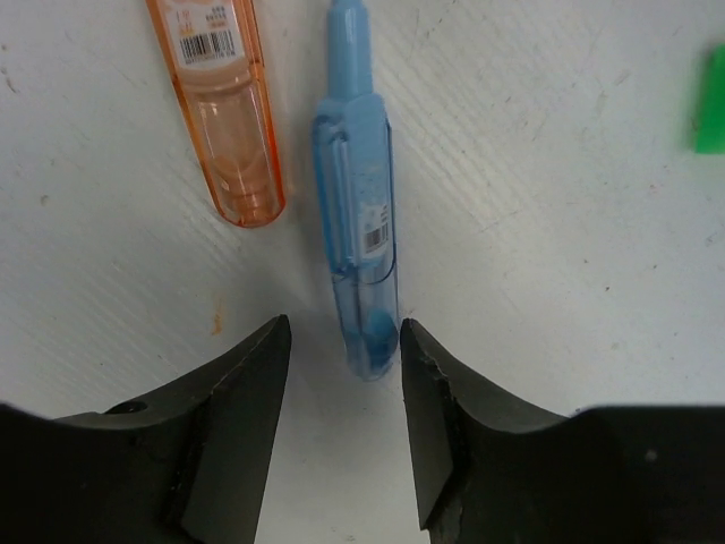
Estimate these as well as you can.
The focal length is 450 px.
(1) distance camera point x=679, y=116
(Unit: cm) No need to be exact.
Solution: Approximately 14 centimetres.
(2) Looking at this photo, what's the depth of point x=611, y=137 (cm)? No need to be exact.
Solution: Approximately 14 centimetres.
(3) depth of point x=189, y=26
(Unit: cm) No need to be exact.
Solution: Approximately 11 centimetres.
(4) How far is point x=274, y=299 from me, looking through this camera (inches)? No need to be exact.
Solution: Approximately 6 inches.
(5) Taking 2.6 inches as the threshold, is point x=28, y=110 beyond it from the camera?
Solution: Yes.
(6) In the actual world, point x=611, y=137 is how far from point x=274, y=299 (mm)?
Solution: Approximately 119 millimetres.
